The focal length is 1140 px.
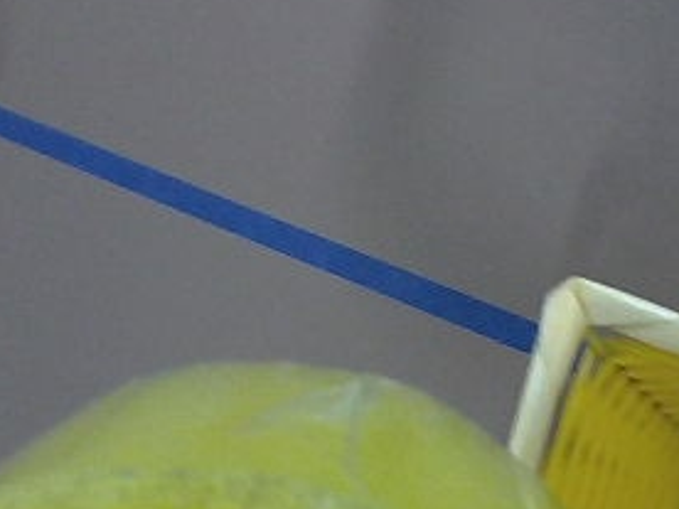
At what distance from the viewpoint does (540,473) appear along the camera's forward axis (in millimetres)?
281

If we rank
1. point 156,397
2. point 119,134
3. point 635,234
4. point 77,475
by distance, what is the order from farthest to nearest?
1. point 119,134
2. point 635,234
3. point 156,397
4. point 77,475

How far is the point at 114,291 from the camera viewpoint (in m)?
0.410

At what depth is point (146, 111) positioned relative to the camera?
0.408 m

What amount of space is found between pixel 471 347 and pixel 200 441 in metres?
0.249

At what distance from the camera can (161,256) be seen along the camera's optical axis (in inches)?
15.87

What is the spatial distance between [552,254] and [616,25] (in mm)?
74

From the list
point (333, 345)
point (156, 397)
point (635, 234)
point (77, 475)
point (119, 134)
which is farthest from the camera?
point (119, 134)

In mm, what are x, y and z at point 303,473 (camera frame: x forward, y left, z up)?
(109, 3, -20)

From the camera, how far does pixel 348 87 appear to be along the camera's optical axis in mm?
377

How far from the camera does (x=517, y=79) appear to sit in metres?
0.354

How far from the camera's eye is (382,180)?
37.1 centimetres

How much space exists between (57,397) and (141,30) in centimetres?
13.2

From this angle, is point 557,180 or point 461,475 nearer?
point 461,475

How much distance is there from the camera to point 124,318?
0.408m

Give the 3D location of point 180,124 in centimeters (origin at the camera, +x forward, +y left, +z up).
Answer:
(40.2, 5.4, 4.5)

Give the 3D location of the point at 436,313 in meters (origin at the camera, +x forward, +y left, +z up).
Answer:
(0.361, -0.031, -0.019)

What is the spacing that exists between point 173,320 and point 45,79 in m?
0.102

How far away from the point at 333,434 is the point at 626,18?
255 mm

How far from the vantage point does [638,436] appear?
29.7 cm

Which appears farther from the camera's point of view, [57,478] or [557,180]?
[557,180]

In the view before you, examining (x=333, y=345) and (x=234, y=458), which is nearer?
(x=234, y=458)

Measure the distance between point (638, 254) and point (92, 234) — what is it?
193 millimetres
